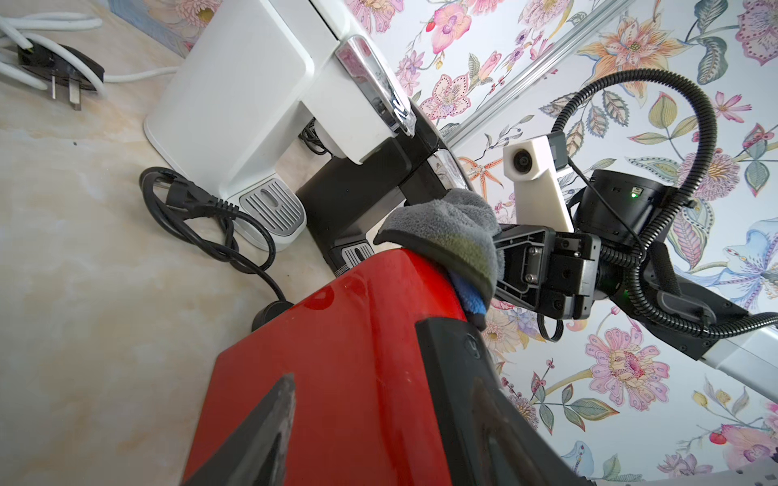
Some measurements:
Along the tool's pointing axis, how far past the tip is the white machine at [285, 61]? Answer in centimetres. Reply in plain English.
The white machine at [285, 61] lies ahead of the gripper tips, along the gripper axis, by 22.2 cm.
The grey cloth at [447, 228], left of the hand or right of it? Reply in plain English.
For alignment with the grey cloth at [447, 228], the direction of travel is right.
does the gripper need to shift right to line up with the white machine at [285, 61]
No
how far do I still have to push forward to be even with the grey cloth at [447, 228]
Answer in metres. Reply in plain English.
The forward distance from the fingertips along the gripper's axis to the grey cloth at [447, 228] is 0.098 m.
